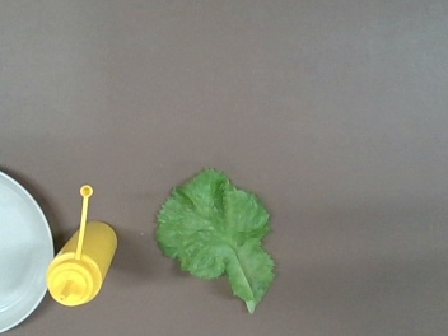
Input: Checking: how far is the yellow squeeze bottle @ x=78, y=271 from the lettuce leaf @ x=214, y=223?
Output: 18.9 cm
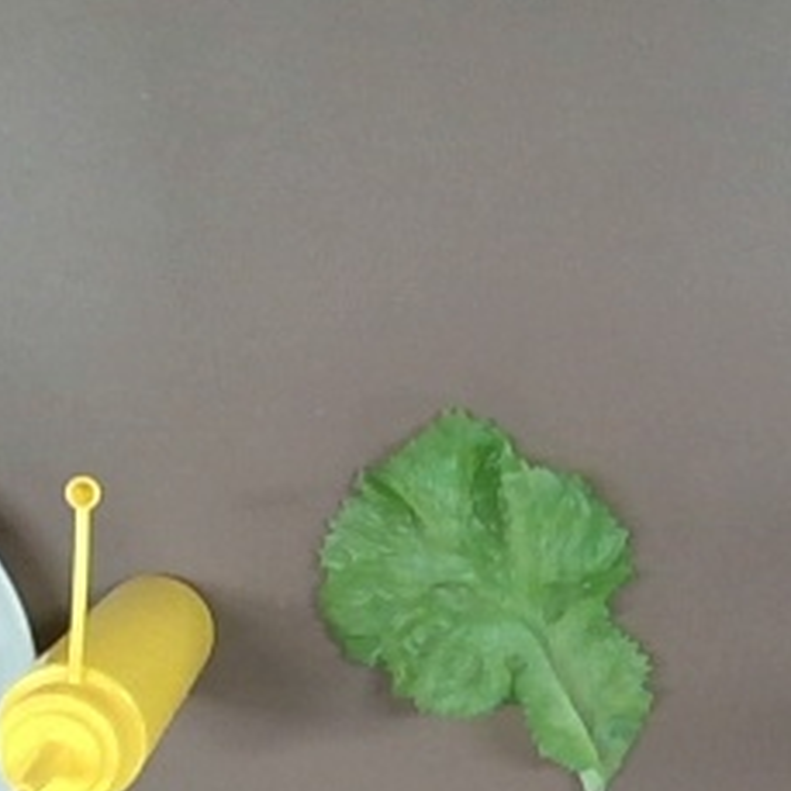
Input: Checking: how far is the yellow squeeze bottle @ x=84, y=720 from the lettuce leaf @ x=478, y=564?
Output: 18.7 cm
